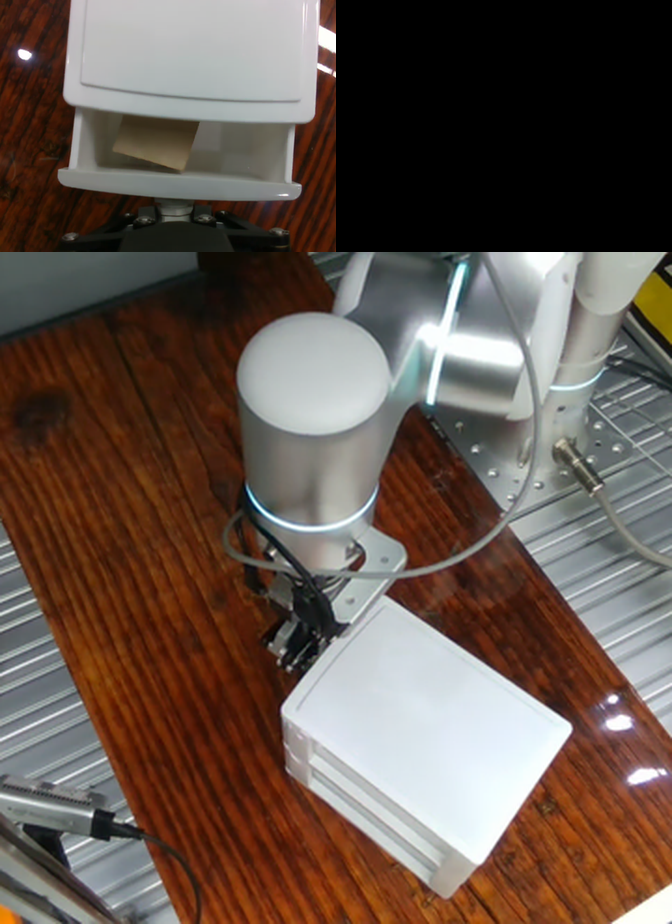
Prompt: Length of the straight line joining the spot at pixel [122, 50] and the spot at pixel [296, 150], in inches? Leave out the unit.
Response: 11.8

Prompt: How far is the spot at pixel [291, 13] from me, looking through this camera, in inches? Leave out the unit.
Response: 7.3

Prompt: Can you tell how far the spot at pixel [137, 30] is from the camera, in inches? Leave out the unit.
Response: 7.1

Prompt: Give me the difference in range between the spot at pixel [296, 150] and the spot at pixel [122, 50], the first being farther. (Unit: inches) Leave out the unit.
Response: 8.7

